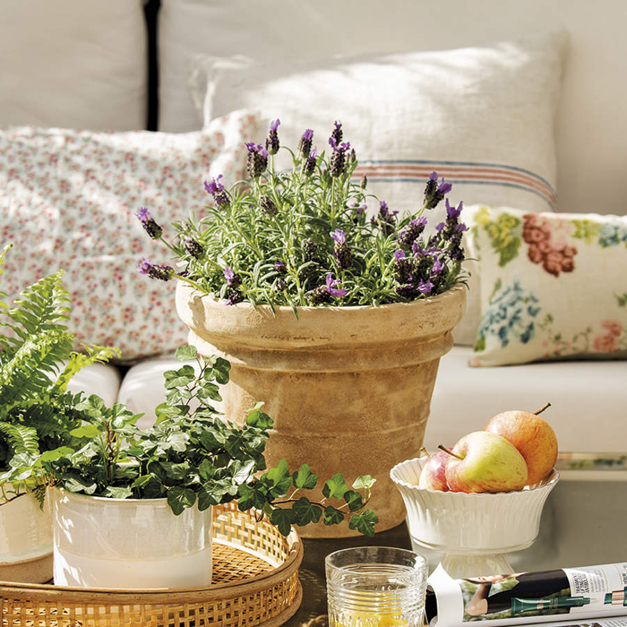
distance camera the red and yellow apple seen at <485, 465>
A rough figure will do.

4 feet

distance camera the white linen pillow seen at <415, 118>
A rough figure will do.

8 feet

distance camera the fluted ceramic bowl seen at <470, 519>
A rough figure will do.

4 feet

distance camera the white ceramic pot seen at <128, 543>
A rough figure will do.

3 feet

distance camera the surface at <93, 469>
A rough figure will do.

3 feet

distance camera the surface at <618, 262>
A rough figure will do.

7 feet

